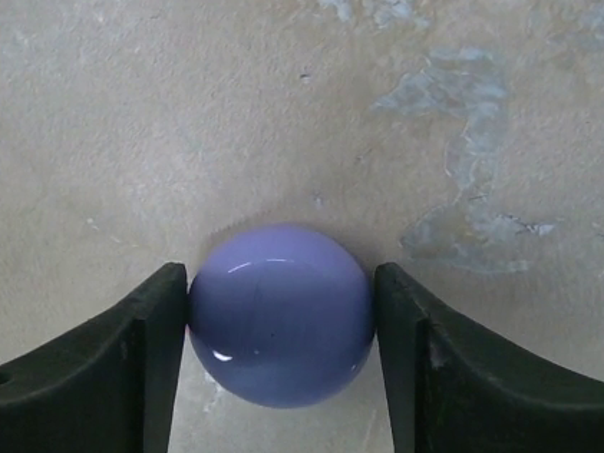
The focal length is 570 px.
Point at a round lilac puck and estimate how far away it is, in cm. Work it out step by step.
Position in the image: (280, 317)
Edge pixels: (188, 322), (371, 310)
Size in the image = √((371 - 188)² + (322 - 310)²) = 183 px
Physical size ≈ 4.6 cm
Distance from the camera = focal length × physical size / size in the image = 570 × 4.6 / 183 = 14.3 cm
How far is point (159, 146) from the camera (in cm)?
15.5
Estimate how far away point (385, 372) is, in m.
0.138
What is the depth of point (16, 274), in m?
0.173
